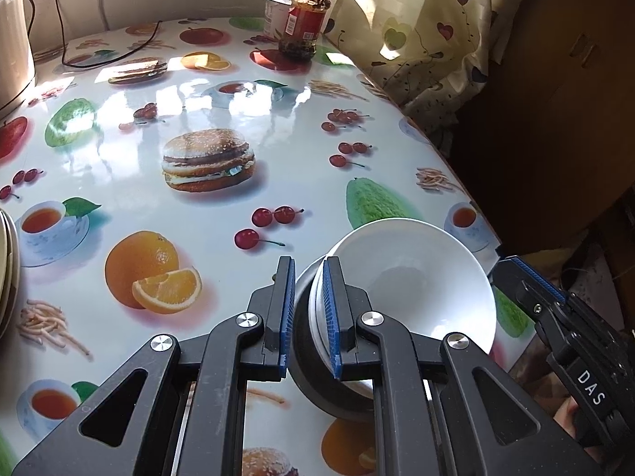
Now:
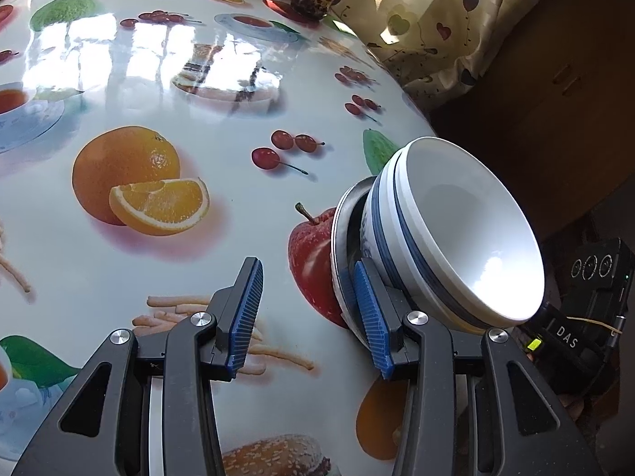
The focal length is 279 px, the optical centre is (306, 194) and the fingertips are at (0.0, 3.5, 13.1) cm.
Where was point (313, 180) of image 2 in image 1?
[289, 250]
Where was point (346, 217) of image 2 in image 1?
[301, 292]
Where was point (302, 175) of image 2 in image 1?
[280, 248]
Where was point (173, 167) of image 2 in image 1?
[173, 261]
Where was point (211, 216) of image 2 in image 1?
[204, 295]
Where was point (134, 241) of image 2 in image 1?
[152, 319]
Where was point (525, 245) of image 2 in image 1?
[481, 297]
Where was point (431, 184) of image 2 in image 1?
[381, 269]
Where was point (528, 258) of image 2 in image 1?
[483, 306]
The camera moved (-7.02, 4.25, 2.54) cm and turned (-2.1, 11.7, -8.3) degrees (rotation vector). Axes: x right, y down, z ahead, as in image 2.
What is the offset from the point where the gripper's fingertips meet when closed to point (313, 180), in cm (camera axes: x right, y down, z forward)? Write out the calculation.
In image 1: (289, 250)
Lens distortion: small
Corrected for the turn = (289, 250) rotated by (2.1, -11.7, 8.3) degrees = (223, 234)
Shift in x = 223 - 313 = -90 px
Pixels from centre = 223 - 306 = -83 px
Depth = (focal length · move right - pixels from centre · move ahead) / shift = (279 · (-7.02) - (-83) · 2.54) / (-90) = (-1958.58 - (-210.82)) / (-90) = -1747.76 / (-90) = 19.4 cm
Right of the camera = (x - centre x) · depth / focal length = (313 - 306) · 19.4 / 279 = 0.5 cm
Down from the camera = (y - centre y) · depth / focal length = (180 - 194) · 19.4 / 279 = -1.0 cm
From the fingertips = (right, down, depth) - fingertips = (0.5, -1.0, 19.4) - (0.0, 3.5, 13.1) = (0.5, -4.5, 6.3) cm
Is that point where the fingertips would close? no
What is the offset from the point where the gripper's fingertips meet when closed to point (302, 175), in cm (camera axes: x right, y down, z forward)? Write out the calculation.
In image 1: (280, 248)
Lens distortion: small
Corrected for the turn = (280, 248) rotated by (2.1, -11.7, 8.3) degrees = (214, 231)
Shift in x = 214 - 302 = -88 px
Pixels from centre = 214 - 306 = -92 px
Depth = (focal length · move right - pixels from centre · move ahead) / shift = (279 · (-7.02) - (-92) · 2.54) / (-88) = (-1958.58 - (-233.68)) / (-88) = -1724.9 / (-88) = 19.6 cm
Right of the camera = (x - centre x) · depth / focal length = (302 - 306) · 19.6 / 279 = -0.3 cm
Down from the camera = (y - centre y) · depth / focal length = (175 - 194) · 19.6 / 279 = -1.3 cm
From the fingertips = (right, down, depth) - fingertips = (-0.3, -1.3, 19.6) - (0.0, 3.5, 13.1) = (-0.3, -4.8, 6.5) cm
Is that point where the fingertips would close? no
